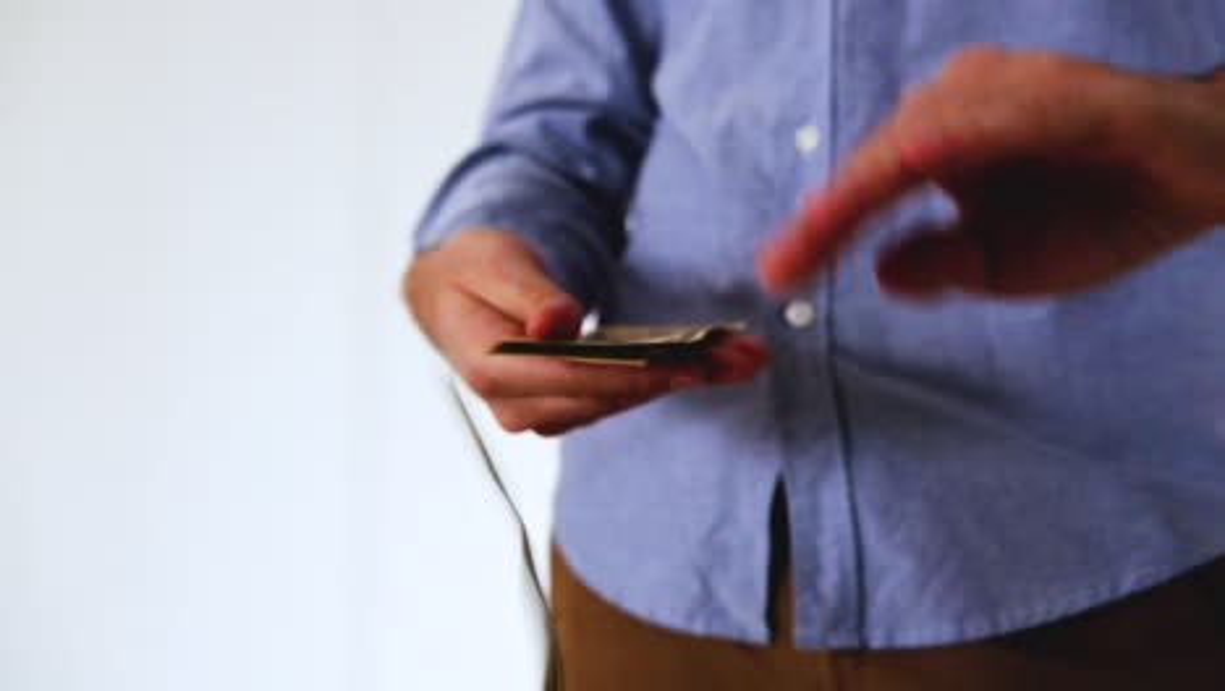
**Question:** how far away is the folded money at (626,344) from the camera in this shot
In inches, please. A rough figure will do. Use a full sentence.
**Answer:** The camera sees the folded money at (626,344) at a depth of 24 in.

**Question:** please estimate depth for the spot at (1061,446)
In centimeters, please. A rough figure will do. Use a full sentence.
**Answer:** From where the picture was taken, the spot at (1061,446) is about 68 cm away.

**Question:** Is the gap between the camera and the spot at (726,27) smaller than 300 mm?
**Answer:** no

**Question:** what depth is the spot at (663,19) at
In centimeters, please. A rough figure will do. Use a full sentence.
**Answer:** The distance from the camera to the spot at (663,19) is 85 cm.

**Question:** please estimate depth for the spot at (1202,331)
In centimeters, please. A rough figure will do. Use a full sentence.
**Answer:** The camera is separated from the spot at (1202,331) by 67 cm.

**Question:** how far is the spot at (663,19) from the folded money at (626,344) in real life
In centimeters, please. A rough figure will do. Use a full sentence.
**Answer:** The folded money at (626,344) and the spot at (663,19) are 32 cm apart.

